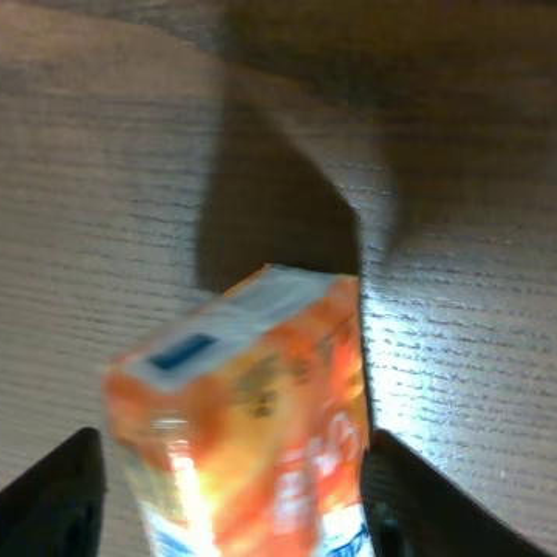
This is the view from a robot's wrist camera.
**The packet @ (x=235, y=392): nearer than 2 inches to the end effector's fingertips?**
yep

